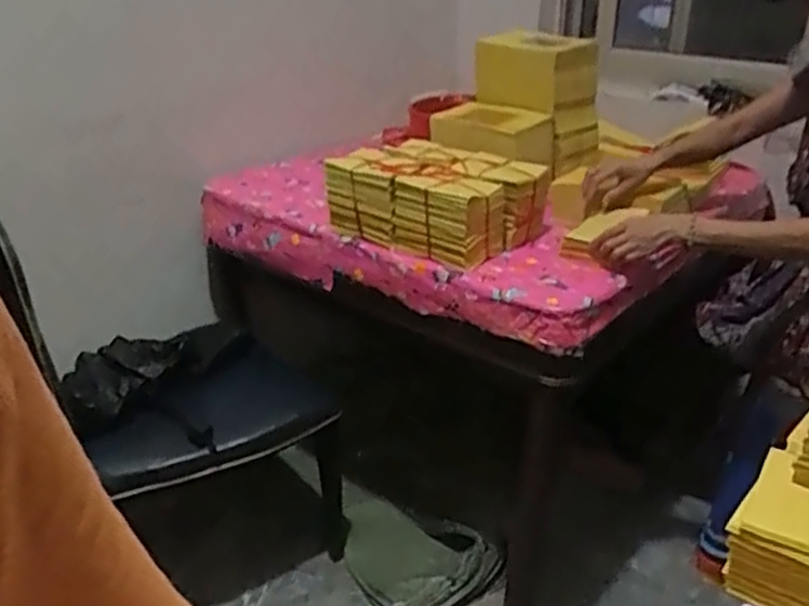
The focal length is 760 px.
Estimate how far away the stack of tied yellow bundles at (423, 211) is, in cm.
144.4
